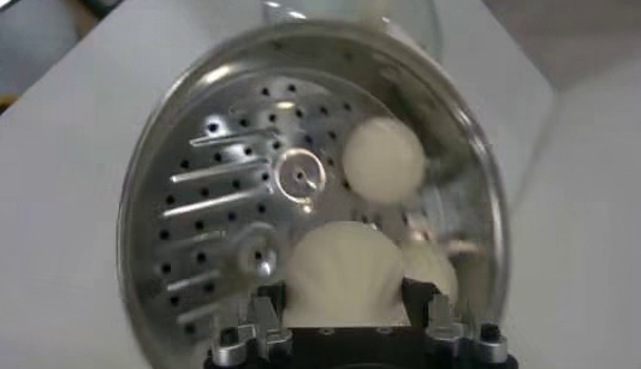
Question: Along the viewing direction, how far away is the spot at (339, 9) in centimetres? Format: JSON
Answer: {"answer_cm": 56.4}

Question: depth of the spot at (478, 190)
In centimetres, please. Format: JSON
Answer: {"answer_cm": 35.1}

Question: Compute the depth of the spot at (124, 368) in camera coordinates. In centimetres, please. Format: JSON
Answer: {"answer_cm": 38.6}

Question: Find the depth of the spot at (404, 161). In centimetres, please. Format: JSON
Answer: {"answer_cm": 33.3}

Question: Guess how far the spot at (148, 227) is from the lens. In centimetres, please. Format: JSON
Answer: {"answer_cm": 27.7}

